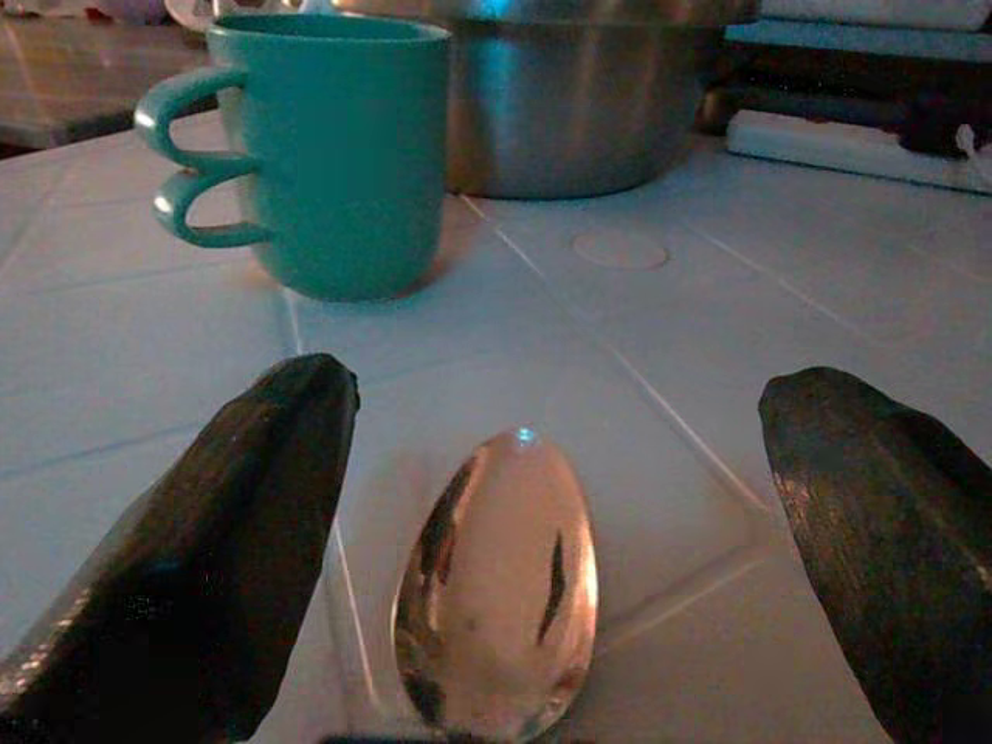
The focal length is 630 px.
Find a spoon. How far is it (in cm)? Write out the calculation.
Location: (496, 574)
Opposite edges: (410, 556), (597, 615)
Span in pixels = √((597 − 410)² + (615 − 556)²) = 196 px
Physical span ≈ 3.9 cm
Distance from the camera = focal length × physical span ÷ span in pixels = 630 × 3.9 ÷ 196 = 12.5 cm
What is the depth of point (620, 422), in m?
0.19
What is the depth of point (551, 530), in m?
0.13
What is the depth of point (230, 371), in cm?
19.7
